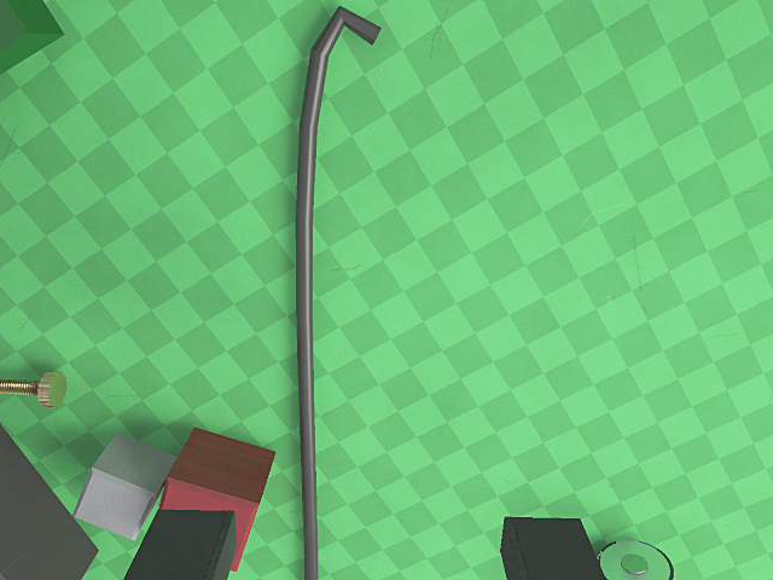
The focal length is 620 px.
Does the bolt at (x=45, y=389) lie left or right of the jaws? left
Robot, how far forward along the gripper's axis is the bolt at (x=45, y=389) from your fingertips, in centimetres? 8.0
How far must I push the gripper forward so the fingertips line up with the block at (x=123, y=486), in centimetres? 6.8
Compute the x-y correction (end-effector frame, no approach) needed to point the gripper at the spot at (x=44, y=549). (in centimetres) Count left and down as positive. (11.8, 7.4)
